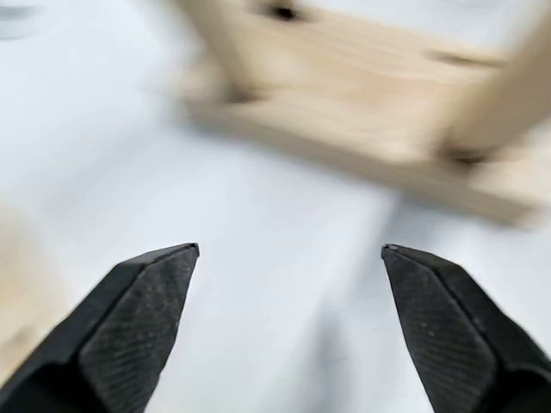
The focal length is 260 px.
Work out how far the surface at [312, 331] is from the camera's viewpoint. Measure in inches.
That's 5 in.

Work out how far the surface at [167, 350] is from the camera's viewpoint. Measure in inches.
That's 3 in.

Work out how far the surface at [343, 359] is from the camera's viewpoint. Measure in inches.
That's 5 in.

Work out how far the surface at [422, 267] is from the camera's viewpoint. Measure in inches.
That's 3 in.

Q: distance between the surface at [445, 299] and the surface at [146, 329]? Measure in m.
Around 0.07 m.

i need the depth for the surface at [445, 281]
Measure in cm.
It's 6 cm away.

